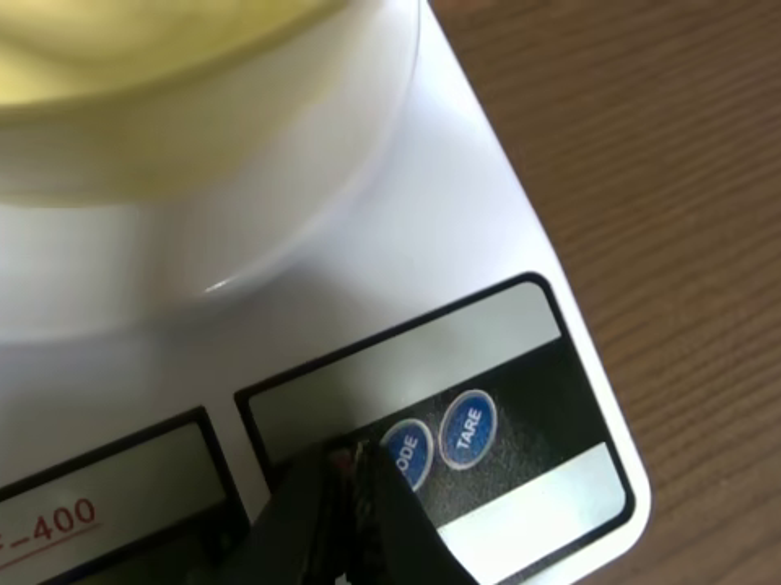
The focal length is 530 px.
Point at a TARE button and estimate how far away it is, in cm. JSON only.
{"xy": [471, 416], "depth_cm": 10.5}
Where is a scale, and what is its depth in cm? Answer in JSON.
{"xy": [67, 436], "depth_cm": 9.2}
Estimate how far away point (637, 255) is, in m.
0.140
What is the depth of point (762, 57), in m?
0.163
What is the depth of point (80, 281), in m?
0.093
